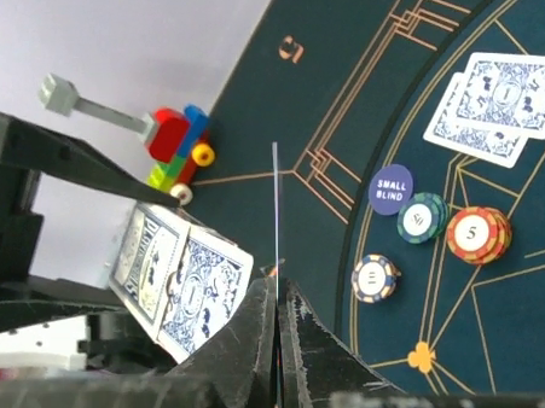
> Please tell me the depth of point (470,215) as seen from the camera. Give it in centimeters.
38.8
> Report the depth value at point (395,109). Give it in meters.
0.499
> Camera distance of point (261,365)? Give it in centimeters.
8.6
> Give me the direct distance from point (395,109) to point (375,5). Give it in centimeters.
13.1
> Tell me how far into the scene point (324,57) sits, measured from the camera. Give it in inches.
23.4
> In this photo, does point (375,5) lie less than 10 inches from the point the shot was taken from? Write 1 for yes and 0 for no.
0
